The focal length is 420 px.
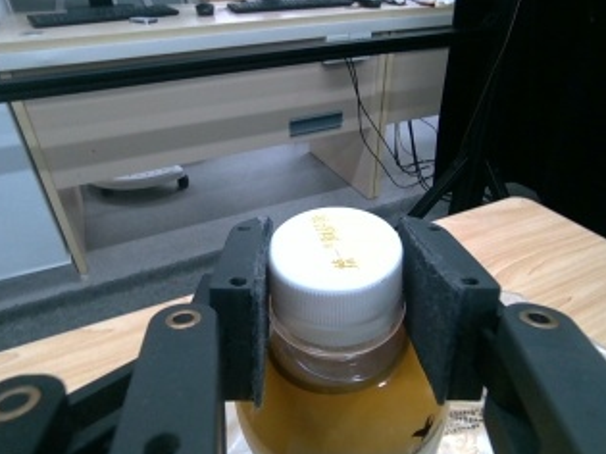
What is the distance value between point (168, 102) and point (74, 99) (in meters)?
0.260

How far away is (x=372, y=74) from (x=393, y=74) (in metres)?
0.098

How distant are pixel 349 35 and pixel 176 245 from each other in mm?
952

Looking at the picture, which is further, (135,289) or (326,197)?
(326,197)

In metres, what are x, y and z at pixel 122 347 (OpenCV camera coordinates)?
(-0.173, 0.115, 0.391)

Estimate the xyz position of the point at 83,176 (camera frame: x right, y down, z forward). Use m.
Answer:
(-0.678, -0.158, 1.260)

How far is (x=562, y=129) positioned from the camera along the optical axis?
141.5 cm

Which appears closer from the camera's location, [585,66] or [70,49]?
[70,49]

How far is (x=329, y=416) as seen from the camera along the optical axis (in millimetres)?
81

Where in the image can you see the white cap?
(335,260)

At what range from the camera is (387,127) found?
171.7 cm

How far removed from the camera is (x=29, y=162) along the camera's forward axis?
1.151 metres

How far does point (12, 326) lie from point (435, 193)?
1.455 m

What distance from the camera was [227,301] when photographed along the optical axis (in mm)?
68

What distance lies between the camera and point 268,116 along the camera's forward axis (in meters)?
1.426

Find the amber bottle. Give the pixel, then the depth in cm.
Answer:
(335, 401), 8.2 cm

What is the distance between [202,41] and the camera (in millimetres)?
1158

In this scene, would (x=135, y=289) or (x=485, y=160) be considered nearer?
(x=135, y=289)

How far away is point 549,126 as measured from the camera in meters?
1.485
